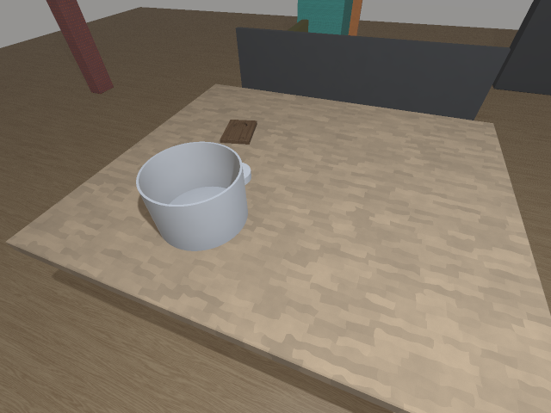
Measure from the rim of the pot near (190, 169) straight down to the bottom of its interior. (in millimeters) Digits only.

113

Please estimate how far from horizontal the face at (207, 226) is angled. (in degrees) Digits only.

89

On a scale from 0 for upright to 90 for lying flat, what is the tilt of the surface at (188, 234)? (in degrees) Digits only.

1

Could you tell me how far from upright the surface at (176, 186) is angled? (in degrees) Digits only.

1

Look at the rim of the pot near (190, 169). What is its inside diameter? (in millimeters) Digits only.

173

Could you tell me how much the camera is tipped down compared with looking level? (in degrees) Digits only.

45

